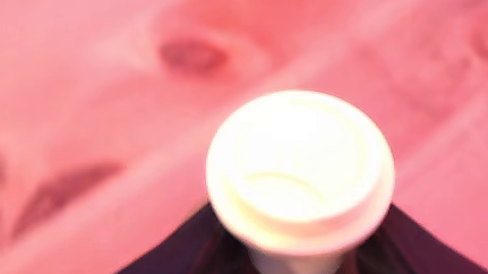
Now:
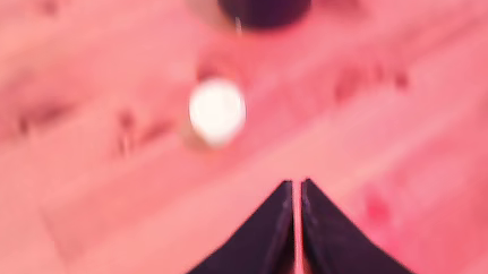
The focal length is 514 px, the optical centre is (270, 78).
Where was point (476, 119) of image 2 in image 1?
out of view
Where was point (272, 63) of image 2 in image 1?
[324, 16]
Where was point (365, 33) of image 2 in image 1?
out of view
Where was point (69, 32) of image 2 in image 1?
out of view
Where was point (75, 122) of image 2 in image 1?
out of view
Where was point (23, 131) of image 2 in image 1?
out of view
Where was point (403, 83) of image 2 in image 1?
out of view
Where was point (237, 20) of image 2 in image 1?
out of view
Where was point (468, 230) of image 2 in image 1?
out of view
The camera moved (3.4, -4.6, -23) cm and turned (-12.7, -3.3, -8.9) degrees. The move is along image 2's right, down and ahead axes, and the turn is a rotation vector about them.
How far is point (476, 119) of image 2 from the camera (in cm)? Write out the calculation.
Match in image 1: out of view, so can't triangulate
Depth ~ 39.9 cm
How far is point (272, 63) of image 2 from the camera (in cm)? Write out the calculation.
Match in image 1: (324, 16)
Lens distortion: small
Corrected for the turn = (324, 16) rotated by (12.7, 3.3, 8.9) degrees = (376, -93)
Parallax in y = -93 - 63 = -156 px
Pixels from centre = -93 - 78 = -171 px
Depth = (focal length * move down - pixels from centre * move ahead) / parallax = (514 * (-4.6) - (-171) * (-23)) / (-156) = (-2364.4 - 3933) / (-156) = -6297.4 / (-156) = 40.4 cm
